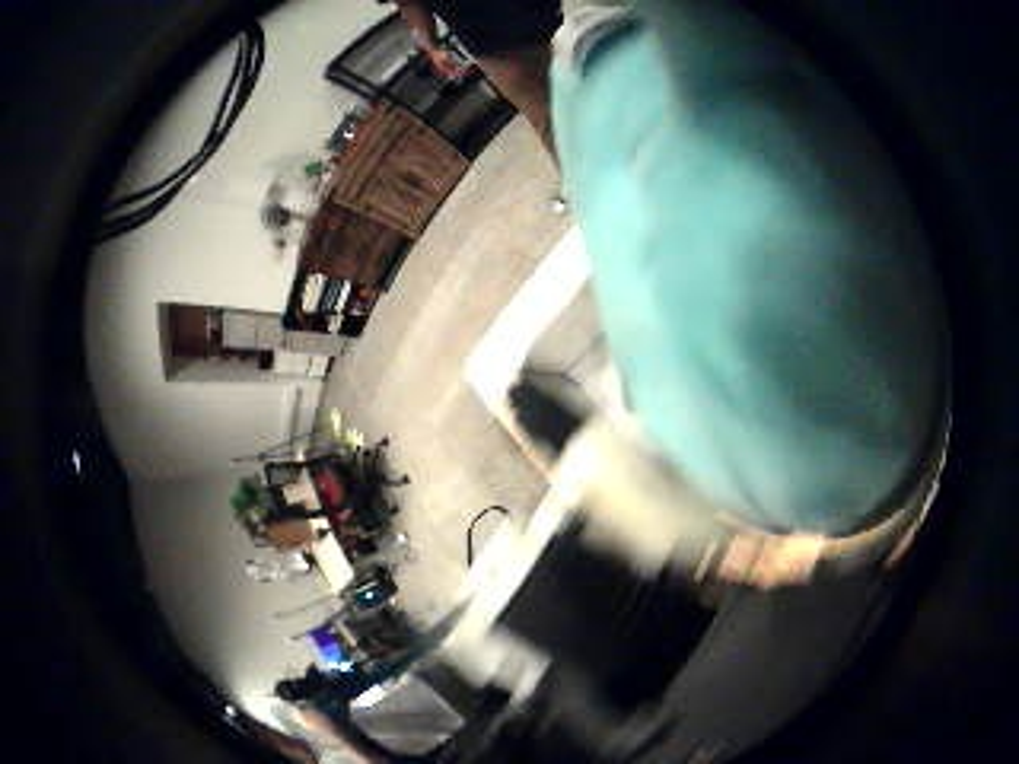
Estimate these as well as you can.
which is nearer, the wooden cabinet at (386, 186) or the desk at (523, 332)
The desk is closest.

